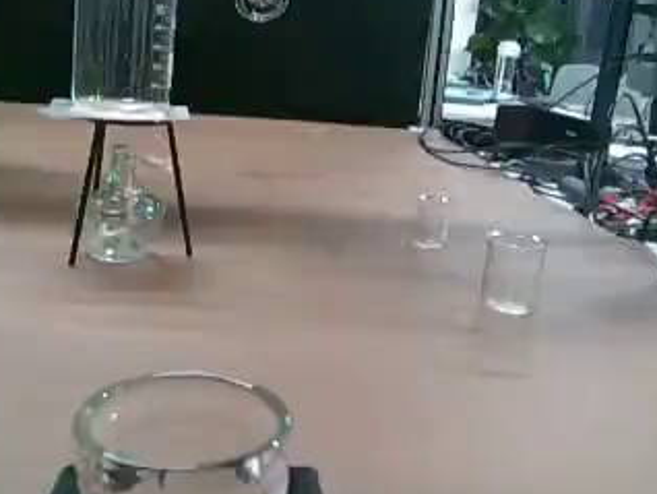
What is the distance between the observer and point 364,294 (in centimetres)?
67.1

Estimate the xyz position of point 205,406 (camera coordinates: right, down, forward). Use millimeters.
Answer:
(-23, 30, 150)

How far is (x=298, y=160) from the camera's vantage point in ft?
4.383

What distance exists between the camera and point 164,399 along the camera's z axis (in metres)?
0.150

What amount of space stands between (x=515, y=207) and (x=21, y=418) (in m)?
0.830

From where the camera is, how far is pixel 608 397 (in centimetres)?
52.4

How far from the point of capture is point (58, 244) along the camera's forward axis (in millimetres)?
716

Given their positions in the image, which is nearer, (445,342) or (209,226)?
(445,342)

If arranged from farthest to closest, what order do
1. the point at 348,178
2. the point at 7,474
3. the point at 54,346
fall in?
the point at 348,178, the point at 54,346, the point at 7,474

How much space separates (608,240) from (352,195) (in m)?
0.320

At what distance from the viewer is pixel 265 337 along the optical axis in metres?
0.554

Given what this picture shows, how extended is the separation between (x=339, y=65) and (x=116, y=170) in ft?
4.067

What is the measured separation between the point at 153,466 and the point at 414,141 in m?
1.594

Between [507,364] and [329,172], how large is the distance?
0.707 m

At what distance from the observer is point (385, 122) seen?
1.898 meters

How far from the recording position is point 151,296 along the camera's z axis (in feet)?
1.993

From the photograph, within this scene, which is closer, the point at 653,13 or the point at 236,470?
the point at 236,470

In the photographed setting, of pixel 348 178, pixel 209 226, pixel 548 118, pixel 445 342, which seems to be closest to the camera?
pixel 445 342

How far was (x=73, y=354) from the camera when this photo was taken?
490mm

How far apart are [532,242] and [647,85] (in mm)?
1044

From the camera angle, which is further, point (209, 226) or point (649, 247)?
point (649, 247)

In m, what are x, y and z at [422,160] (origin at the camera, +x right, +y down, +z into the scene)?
(0.166, -0.158, 1.471)

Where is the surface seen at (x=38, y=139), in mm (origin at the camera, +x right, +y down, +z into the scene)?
(-485, -180, 1289)
